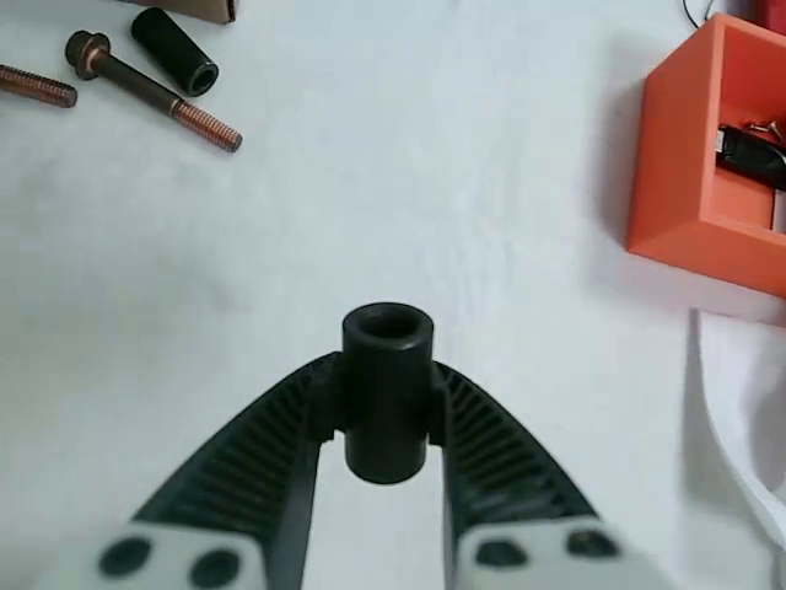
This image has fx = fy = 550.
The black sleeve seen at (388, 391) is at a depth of 12.2 centimetres.
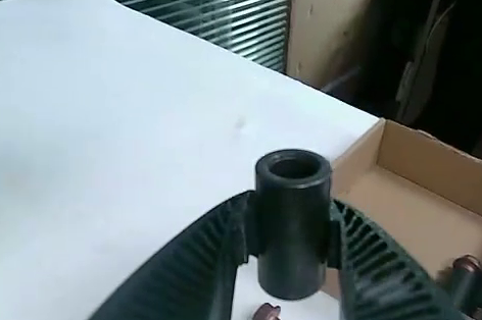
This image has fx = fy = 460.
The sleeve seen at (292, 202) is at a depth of 12.0 centimetres.
